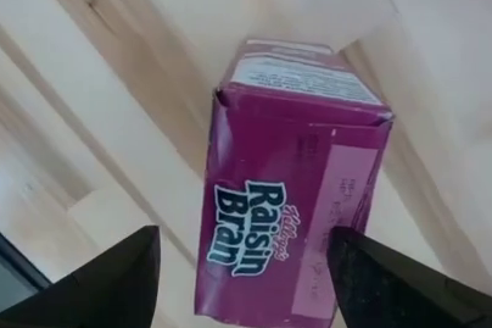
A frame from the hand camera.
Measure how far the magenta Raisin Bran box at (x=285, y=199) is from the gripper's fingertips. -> 1.7 cm
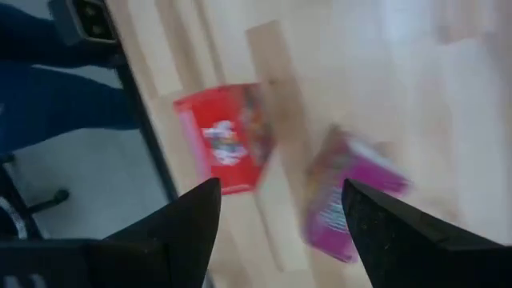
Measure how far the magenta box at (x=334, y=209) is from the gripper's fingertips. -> 8.3 cm
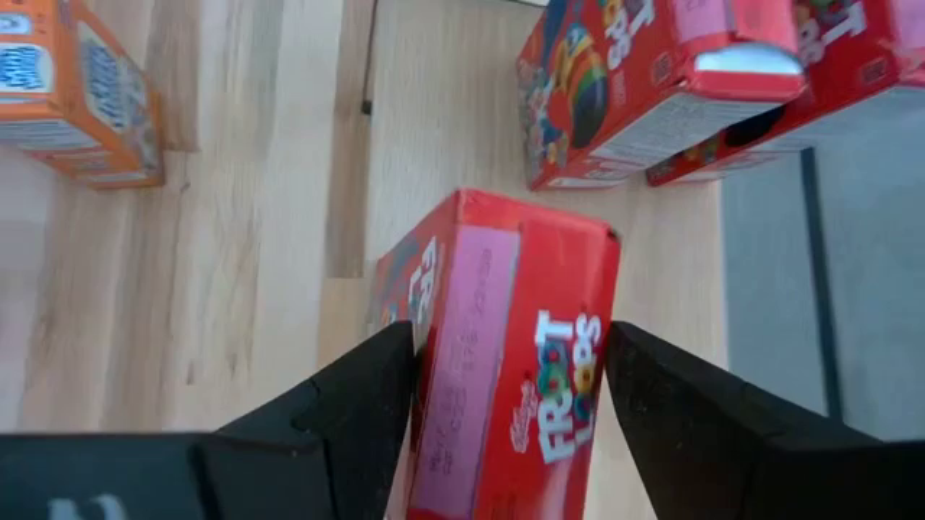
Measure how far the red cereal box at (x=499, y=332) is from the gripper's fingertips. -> 1.9 cm
